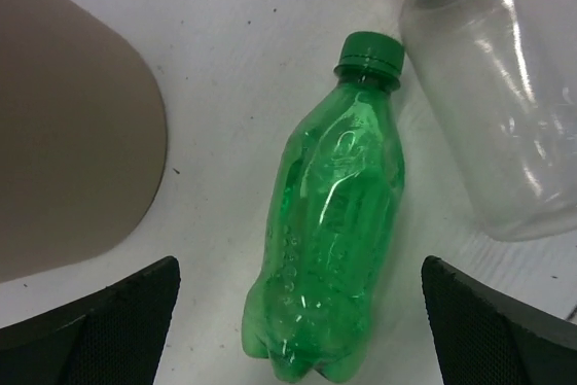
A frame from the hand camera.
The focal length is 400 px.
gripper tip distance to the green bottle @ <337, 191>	49 millimetres
